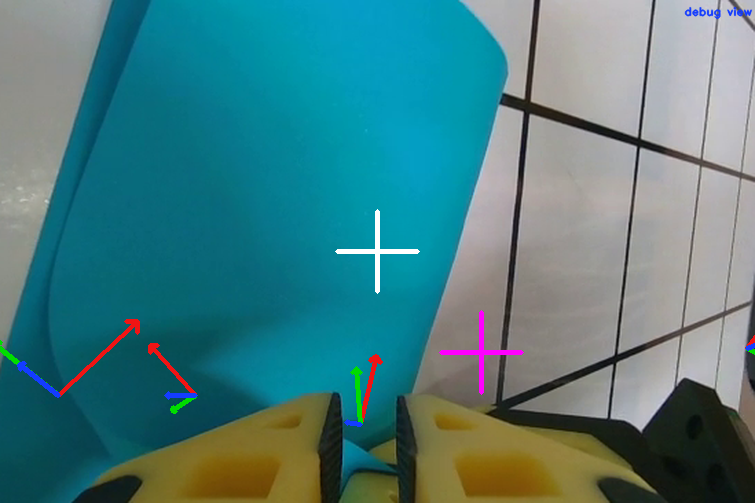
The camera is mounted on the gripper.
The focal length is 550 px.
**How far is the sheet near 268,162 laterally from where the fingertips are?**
left by 2.0 cm

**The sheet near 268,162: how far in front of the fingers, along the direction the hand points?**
3.4 cm

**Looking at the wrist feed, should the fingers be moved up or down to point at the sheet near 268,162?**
up

